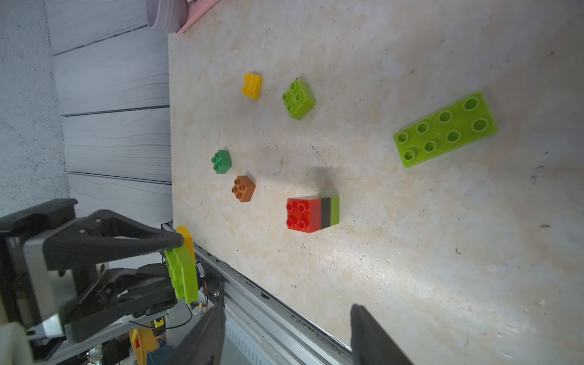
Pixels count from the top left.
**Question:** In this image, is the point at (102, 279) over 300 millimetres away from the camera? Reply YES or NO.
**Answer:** NO

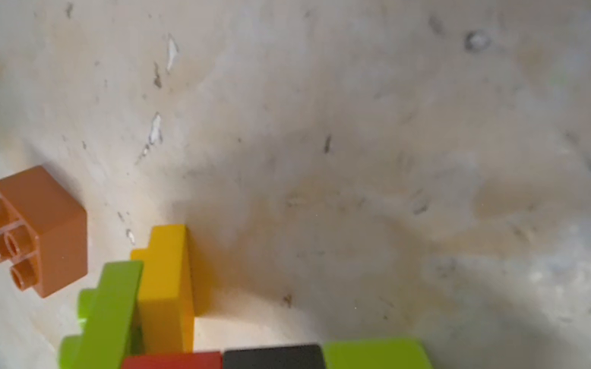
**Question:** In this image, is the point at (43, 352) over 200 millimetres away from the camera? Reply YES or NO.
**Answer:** YES

